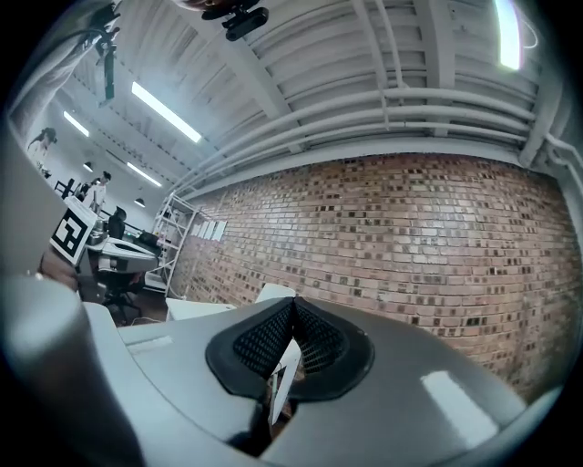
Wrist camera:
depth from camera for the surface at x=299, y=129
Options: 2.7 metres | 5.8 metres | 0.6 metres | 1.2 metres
1.2 metres

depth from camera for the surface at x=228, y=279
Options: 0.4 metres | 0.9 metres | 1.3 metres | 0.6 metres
1.3 metres

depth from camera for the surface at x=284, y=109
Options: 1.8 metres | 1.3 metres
1.3 metres

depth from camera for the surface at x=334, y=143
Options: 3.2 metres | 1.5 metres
1.5 metres

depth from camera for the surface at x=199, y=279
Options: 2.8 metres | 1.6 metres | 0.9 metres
1.6 metres

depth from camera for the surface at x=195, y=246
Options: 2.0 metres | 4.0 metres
2.0 metres

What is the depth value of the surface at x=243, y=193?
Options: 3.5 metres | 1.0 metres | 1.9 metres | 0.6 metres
1.9 metres

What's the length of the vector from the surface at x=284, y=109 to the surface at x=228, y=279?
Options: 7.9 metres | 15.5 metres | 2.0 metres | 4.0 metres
2.0 metres

